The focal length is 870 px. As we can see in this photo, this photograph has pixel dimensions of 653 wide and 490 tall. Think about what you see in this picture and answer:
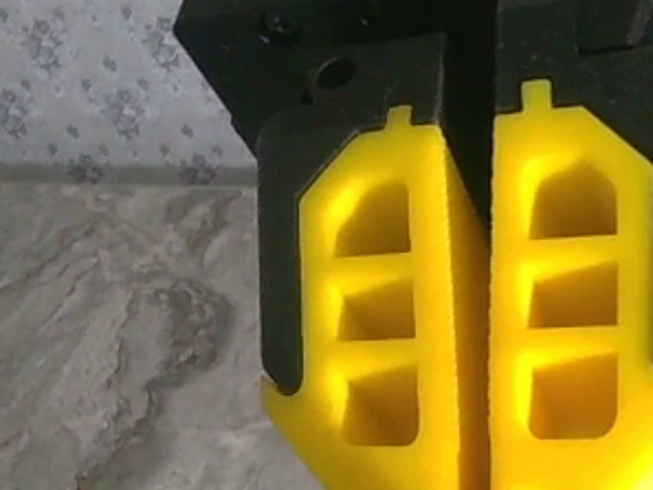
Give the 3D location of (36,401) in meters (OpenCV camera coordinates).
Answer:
(-0.176, 0.097, 0.558)

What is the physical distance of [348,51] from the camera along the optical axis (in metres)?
0.12

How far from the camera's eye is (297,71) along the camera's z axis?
0.14 metres

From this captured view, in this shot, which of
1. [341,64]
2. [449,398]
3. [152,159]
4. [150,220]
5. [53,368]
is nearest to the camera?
[449,398]

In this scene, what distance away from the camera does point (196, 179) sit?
865mm

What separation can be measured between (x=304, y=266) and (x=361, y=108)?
2.2 cm

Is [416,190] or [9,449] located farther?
[9,449]

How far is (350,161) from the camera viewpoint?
113 millimetres

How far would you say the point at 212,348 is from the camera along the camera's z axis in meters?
0.58

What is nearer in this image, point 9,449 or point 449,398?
point 449,398

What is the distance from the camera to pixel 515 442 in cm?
9.6

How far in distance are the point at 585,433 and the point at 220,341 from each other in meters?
0.49

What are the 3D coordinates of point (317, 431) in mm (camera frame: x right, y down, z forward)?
(-1, 23, 106)

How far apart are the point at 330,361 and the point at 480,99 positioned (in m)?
0.05

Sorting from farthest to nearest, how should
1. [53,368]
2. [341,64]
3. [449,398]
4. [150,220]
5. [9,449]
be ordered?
1. [150,220]
2. [53,368]
3. [9,449]
4. [341,64]
5. [449,398]

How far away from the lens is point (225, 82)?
0.14m

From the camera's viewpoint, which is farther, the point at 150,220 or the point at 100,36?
the point at 100,36

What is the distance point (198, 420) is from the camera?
1.707 feet

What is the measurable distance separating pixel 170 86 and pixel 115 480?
1.400 feet

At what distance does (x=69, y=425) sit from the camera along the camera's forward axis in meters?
0.54

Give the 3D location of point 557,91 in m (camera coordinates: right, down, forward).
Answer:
(0.028, -0.019, 0.103)

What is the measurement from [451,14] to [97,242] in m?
0.62
